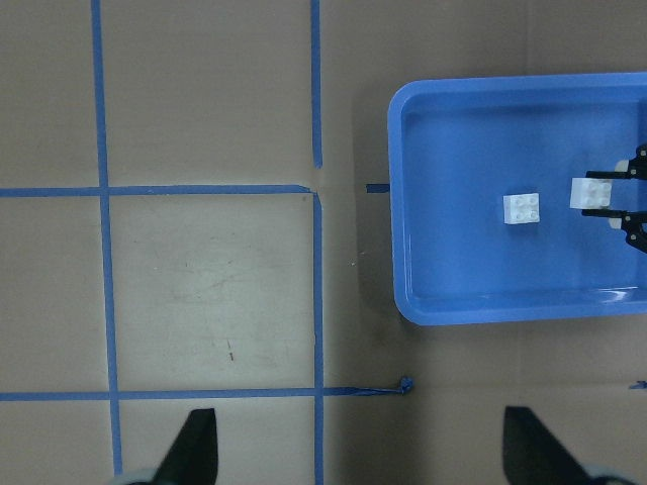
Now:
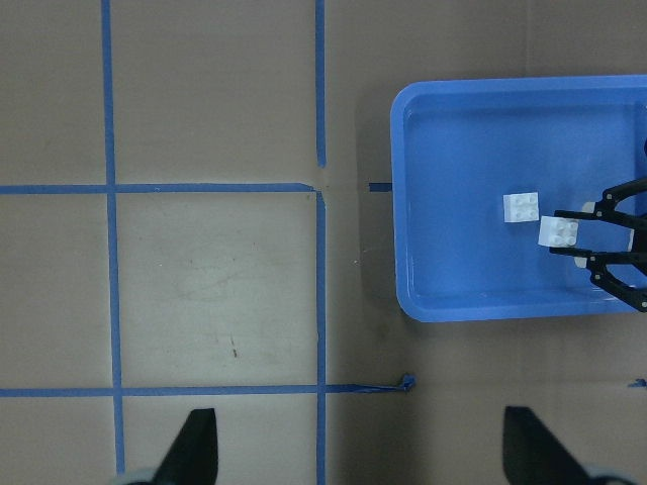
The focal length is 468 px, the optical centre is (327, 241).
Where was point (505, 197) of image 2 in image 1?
[505, 198]
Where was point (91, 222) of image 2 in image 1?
[85, 225]
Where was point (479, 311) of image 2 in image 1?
[478, 314]
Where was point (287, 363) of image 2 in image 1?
[284, 366]
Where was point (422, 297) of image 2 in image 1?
[420, 300]
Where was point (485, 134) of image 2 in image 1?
[485, 134]
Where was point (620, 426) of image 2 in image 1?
[620, 429]
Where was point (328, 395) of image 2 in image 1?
[325, 398]
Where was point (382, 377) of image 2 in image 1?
[380, 380]
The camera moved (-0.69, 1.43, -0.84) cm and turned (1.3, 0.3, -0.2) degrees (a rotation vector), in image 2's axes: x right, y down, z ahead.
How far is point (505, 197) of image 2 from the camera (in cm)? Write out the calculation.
Match in image 1: (505, 198)
Lens distortion: small
With the camera's turn undone = (505, 198) rotated by (-1.3, -0.3, 0.2) degrees = (502, 209)
Parallax in y = 209 − 197 = 12 px
Pixels from centre = 209 − 241 = -32 px
Depth = (focal length × move down − pixels from centre × move ahead) / parallax = (468 × 1.43 − (-32) × (-0.84)) / 12 = (669.24 − 26.88) / 12 = 642.36 / 12 = 53.5 cm
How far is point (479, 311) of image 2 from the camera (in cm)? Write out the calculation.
Match in image 1: (478, 314)
Lens distortion: small
With the camera's turn undone = (478, 314) rotated by (-1.3, -0.3, 0.2) degrees = (476, 325)
Parallax in y = 325 − 311 = 14 px
Pixels from centre = 325 − 241 = 84 px
Depth = (focal length × move down − pixels from centre × move ahead) / parallax = (468 × 1.43 − 84 × (-0.84)) / 14 = (669.24 − (-70.56)) / 14 = 739.8 / 14 = 52.8 cm
